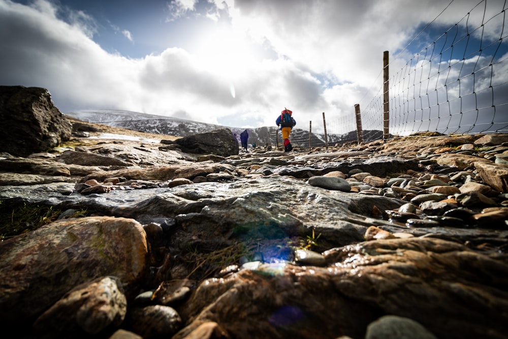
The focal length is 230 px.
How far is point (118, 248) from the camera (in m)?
1.127
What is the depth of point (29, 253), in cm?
110.8
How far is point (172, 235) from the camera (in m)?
1.242
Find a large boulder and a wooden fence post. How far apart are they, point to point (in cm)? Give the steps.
Large boulder: at (207, 143), depth ≈ 437.5 cm
Wooden fence post: at (385, 96), depth ≈ 347.8 cm
Offset across the image ≈ 296.3 cm
Depth offset = 437.5 - 347.8 = 89.7 cm
Total distance = √(offset across the image² + depth offset²) = √(296.3² + 89.7²) = 309.6 cm
